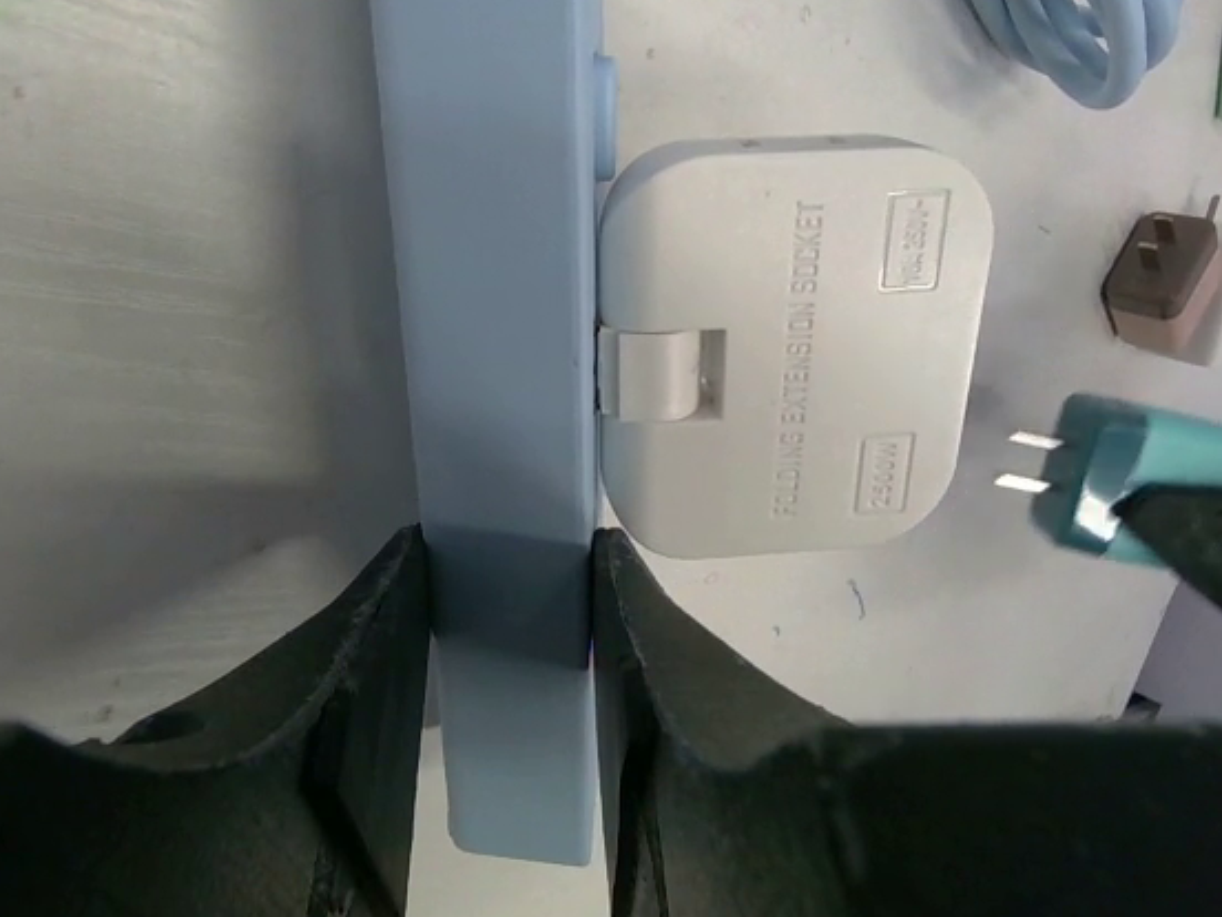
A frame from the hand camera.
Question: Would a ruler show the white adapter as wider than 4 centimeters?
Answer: yes

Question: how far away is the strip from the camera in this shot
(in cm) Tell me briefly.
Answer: 11.0 centimeters.

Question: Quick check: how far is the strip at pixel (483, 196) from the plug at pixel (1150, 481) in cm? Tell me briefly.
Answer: Roughly 20.8 centimeters.

